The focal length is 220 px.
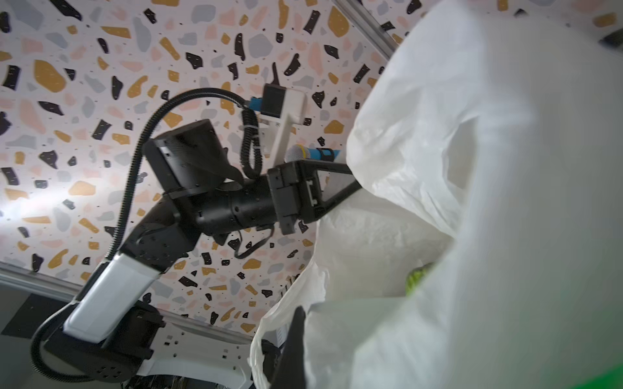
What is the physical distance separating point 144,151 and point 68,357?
1.034 feet

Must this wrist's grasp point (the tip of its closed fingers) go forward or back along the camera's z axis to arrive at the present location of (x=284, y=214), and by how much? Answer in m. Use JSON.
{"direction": "forward", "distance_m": 0.116}

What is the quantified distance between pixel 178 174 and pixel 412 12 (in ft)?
1.857

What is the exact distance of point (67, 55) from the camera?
49.1 centimetres

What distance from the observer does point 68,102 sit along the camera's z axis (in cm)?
51.5

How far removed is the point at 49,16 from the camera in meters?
0.466

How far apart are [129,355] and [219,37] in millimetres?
634

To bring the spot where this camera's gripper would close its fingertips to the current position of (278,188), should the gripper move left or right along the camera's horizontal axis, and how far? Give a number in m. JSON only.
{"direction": "left", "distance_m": 0.027}

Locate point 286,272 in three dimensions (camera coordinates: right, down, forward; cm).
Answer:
(-7.3, 26.2, 77.8)

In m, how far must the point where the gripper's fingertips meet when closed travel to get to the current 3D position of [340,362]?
0.037

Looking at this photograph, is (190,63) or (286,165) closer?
(286,165)

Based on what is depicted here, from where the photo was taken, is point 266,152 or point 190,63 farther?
point 190,63

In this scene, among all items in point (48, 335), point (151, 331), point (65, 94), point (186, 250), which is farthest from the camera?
point (65, 94)

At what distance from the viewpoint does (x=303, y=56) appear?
589 millimetres

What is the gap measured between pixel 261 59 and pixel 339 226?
0.507 metres

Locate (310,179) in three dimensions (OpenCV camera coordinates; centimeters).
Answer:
(0.4, -1.4, 22.8)

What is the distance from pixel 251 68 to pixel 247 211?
0.481m

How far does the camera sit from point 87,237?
0.610 m

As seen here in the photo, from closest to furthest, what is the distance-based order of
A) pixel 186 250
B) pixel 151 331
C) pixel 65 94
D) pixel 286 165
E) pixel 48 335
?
pixel 286 165 < pixel 186 250 < pixel 48 335 < pixel 151 331 < pixel 65 94

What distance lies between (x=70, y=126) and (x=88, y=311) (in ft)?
1.566

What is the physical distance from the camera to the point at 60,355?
29.5 cm

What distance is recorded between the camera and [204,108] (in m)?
0.577

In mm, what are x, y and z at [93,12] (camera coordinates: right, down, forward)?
(-471, -373, 479)

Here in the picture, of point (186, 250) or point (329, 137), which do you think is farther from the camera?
point (329, 137)

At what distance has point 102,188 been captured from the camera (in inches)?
22.91

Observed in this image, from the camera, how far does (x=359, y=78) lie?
0.631 m

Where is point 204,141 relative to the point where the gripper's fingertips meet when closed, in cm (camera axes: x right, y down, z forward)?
(-10.0, -9.8, 11.6)
